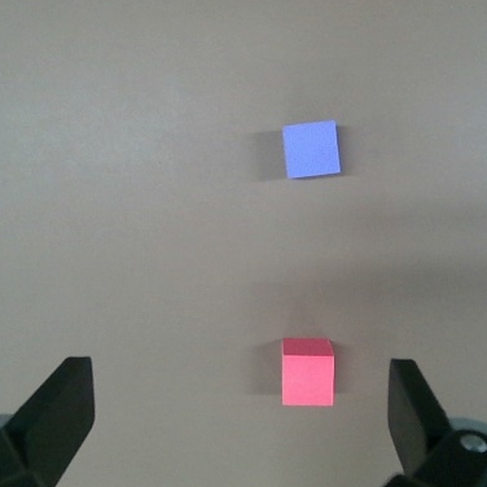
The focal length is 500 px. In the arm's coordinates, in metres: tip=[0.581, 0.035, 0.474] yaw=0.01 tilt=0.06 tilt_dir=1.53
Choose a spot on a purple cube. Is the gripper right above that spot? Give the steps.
Purple cube: pixel (312, 154)
Where the gripper would land: (264, 238)
Gap right in the picture ≈ 0.058 m
Gap up in the picture ≈ 0.101 m
Picture right, in the arm's axes = (cos(yaw), sin(yaw)) = (cos(0.01), sin(0.01)) = (1.000, 0.010)
Picture up, in the arm's axes = (-sin(yaw), cos(yaw)) = (-0.010, 1.000)
Move = gap right × picture right + gap up × picture up = 0.058 × (1.000, 0.010) + 0.101 × (-0.010, 1.000) = (0.057, 0.102) m
Goal = tip + move = (0.581, 0.035) + (0.057, 0.102) = (0.638, 0.137) m
Length of the move = √(0.057² + 0.102²) = 0.117 m
Lined up (within 0.02 m)? 0.117 ≥ 0.02, so no
